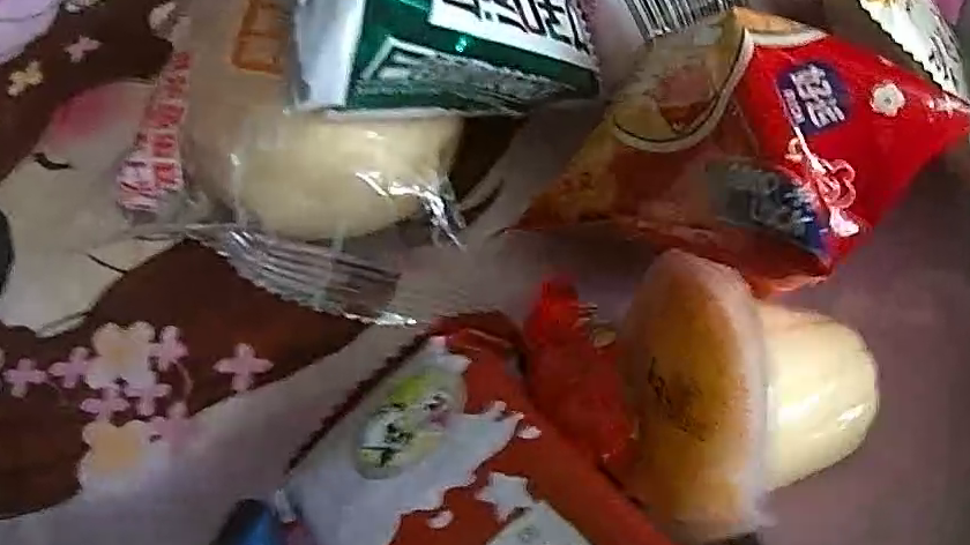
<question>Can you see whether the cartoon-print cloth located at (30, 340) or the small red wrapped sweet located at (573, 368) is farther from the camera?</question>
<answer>The cartoon-print cloth</answer>
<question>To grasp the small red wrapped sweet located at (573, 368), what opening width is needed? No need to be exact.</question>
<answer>14mm</answer>
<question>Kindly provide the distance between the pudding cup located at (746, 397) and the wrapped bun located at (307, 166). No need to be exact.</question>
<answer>80mm</answer>
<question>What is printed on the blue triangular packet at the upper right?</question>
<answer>That packet is red, not blue; it has white flowers and lettering</answer>
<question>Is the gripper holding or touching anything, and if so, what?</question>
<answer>No gripper contact is visible</answer>
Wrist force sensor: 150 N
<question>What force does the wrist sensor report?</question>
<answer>150 N</answer>
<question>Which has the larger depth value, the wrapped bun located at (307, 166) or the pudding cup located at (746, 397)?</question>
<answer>The wrapped bun</answer>
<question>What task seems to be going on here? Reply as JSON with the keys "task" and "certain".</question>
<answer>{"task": "possibly picking up or sorting packaged snacks", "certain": false}</answer>
